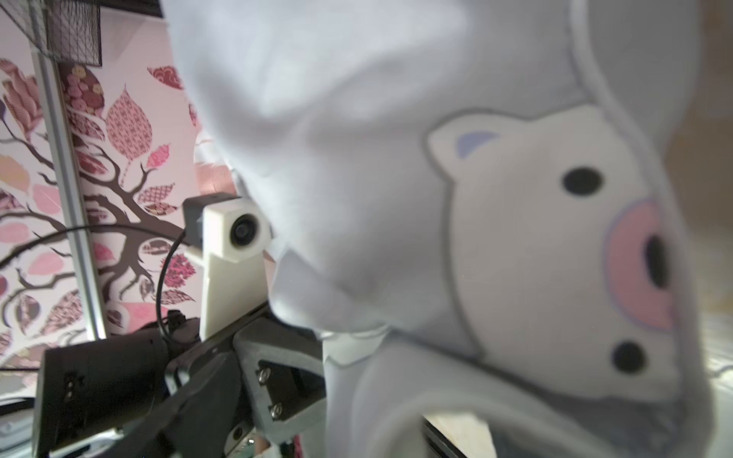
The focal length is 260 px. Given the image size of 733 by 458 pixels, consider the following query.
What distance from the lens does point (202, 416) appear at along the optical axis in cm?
8.8

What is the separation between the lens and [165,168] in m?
0.67

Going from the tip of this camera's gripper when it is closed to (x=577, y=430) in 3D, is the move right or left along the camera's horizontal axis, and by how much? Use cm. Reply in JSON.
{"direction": "right", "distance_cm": 4.6}

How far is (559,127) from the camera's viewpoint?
0.181ft

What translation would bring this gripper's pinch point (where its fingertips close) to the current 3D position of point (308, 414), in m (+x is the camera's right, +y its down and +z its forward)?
(-0.029, 0.050, 0.050)

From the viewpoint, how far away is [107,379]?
17.2 centimetres

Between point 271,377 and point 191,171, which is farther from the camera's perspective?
point 191,171

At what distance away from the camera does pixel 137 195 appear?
2.115 ft

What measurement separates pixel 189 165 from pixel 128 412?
664mm

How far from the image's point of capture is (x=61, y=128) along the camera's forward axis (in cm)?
55.6

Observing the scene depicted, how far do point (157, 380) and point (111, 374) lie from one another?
1.08 inches

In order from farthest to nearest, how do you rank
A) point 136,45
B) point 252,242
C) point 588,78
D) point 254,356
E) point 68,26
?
point 136,45, point 68,26, point 252,242, point 254,356, point 588,78

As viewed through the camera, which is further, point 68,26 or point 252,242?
point 68,26

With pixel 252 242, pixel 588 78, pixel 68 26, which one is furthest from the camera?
pixel 68 26

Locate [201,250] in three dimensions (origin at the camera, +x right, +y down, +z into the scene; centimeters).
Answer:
(-10.0, 1.6, 16.2)

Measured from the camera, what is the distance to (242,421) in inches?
6.08

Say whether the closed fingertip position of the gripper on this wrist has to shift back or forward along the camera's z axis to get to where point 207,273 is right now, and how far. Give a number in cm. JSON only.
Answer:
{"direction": "forward", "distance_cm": 6.2}

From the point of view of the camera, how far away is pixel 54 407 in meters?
0.15

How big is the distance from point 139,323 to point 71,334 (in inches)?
4.90

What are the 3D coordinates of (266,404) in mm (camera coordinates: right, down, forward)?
(-54, 97, 148)

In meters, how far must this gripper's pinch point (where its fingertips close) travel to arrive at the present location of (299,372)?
0.08

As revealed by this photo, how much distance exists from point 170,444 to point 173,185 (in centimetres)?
76.1

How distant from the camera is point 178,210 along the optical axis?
68.8 cm

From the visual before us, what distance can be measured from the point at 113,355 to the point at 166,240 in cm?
59.8

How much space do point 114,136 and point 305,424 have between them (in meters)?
0.80

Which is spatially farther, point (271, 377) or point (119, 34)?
point (119, 34)

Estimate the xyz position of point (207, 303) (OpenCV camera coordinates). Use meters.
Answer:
(-0.096, 0.046, 0.161)
